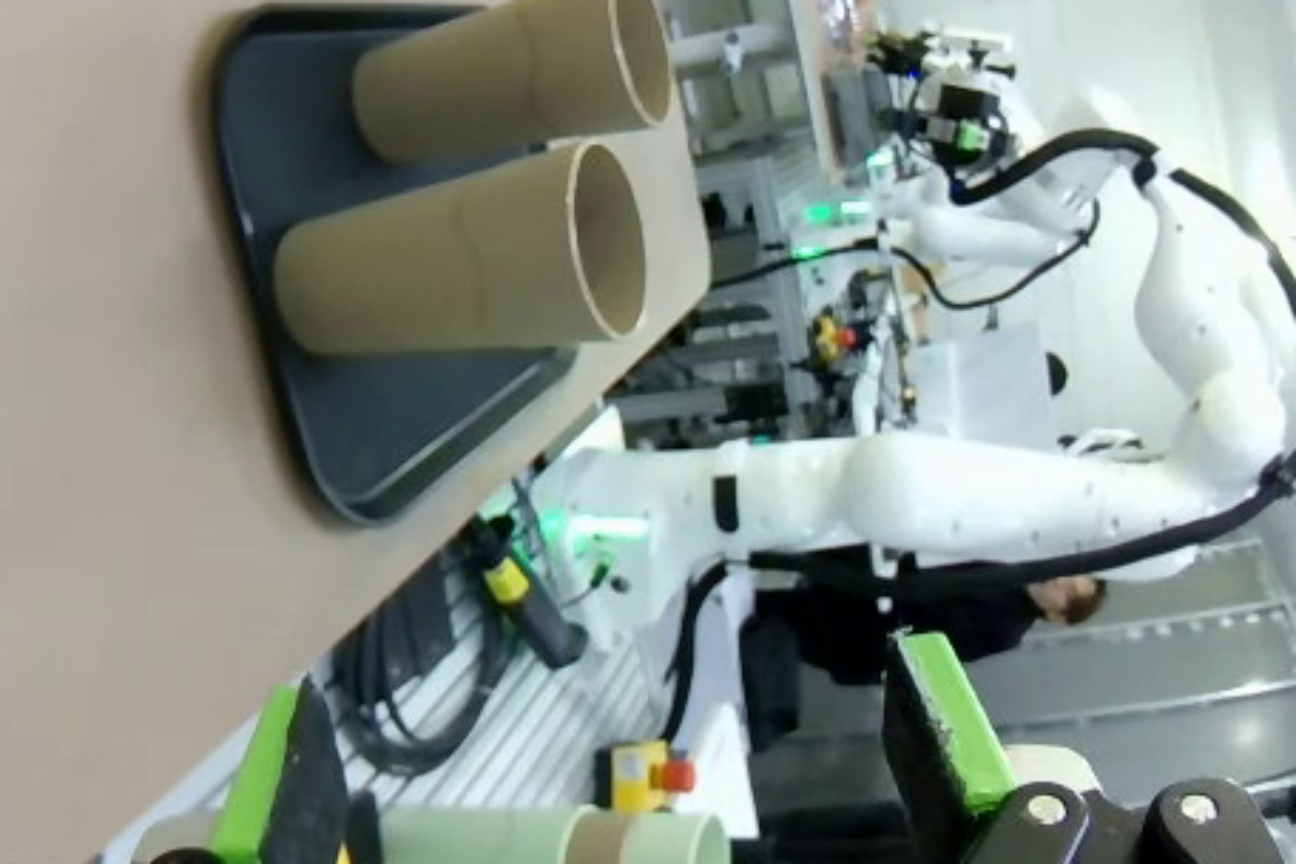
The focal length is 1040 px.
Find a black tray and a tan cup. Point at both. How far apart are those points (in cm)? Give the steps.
Black tray: at (382, 424), depth ≈ 53.6 cm
Tan cup: at (567, 61), depth ≈ 48.2 cm
Difference in the image plane ≈ 20.3 cm
Depth difference = 53.6 − 48.2 = 5.4 cm
Straight-line distance = √(difference in the image plane² + depth difference²) = √(20.3² + 5.4²) = 21.0 cm
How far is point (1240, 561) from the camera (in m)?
3.80
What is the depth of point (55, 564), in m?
0.34
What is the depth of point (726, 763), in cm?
120.6
